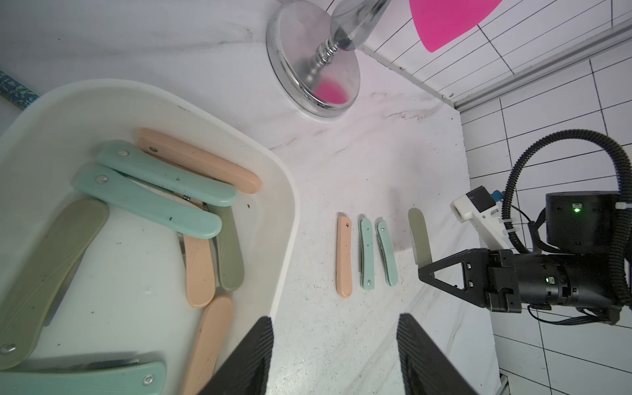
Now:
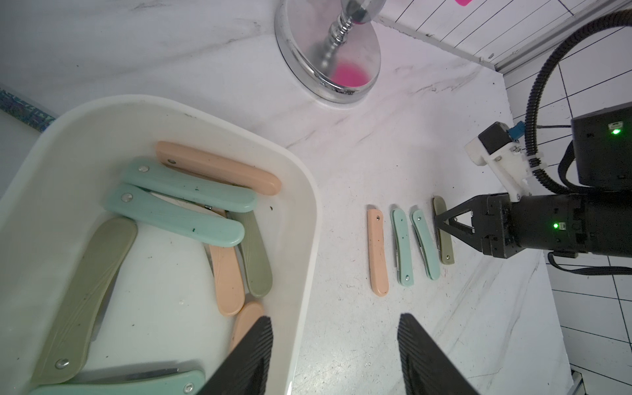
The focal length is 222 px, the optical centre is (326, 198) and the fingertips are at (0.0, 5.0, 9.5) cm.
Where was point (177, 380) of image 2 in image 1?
[136, 371]
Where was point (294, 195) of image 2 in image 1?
[273, 195]
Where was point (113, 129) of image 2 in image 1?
[99, 111]
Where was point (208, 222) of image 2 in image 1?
[186, 212]
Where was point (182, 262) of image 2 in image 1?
[153, 250]
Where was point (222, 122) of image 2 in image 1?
[213, 119]
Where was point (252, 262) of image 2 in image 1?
[226, 256]
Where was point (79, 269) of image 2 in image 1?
[39, 248]
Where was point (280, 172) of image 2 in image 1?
[262, 172]
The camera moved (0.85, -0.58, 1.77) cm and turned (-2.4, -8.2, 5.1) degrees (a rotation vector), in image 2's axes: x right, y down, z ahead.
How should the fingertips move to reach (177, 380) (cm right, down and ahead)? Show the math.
In image 1: (136, 371)
Lens distortion: small
With the camera's turn undone = (136, 371) rotated by (2.4, 8.2, -5.1) degrees = (203, 354)
Disparity in x = 203 - 177 = 26 px
Pixels from centre = 203 - 326 = -123 px
Depth = (focal length * move right - pixels from centre * move ahead) / disparity = (222 * 0.85 - (-123) * 1.77) / 26 = (188.7 - (-217.71)) / 26 = 406.41 / 26 = 15.6 cm
Right of the camera ≈ -10.5 cm
Down from the camera ≈ 12.0 cm
From the fingertips = (right, down, depth) - fingertips = (-10.5, 12.0, 15.6) - (0.0, 5.0, 9.5) = (-10.5, 7.0, 6.1) cm
Would closing now pinch that exact spot? no
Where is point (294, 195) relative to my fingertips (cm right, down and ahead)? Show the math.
In image 1: (273, 195)
Lens distortion: small
With the camera's turn undone = (273, 195) rotated by (2.4, 8.2, -5.1) degrees = (305, 189)
Disparity in x = 305 - 294 = 11 px
Pixels from centre = 305 - 326 = -21 px
Depth = (focal length * move right - pixels from centre * move ahead) / disparity = (222 * 0.85 - (-21) * 1.77) / 11 = (188.7 - (-37.17)) / 11 = 225.87 / 11 = 20.5 cm
Right of the camera = (x - centre x) * depth / focal length = (294 - 326) * 20.5 / 222 = -3.0 cm
Down from the camera = (y - centre y) * depth / focal length = (195 - 198) * 20.5 / 222 = -0.3 cm
From the fingertips = (right, down, depth) - fingertips = (-3.0, -0.3, 20.5) - (0.0, 5.0, 9.5) = (-3.0, -5.3, 11.0) cm
Would closing now pinch that exact spot? no
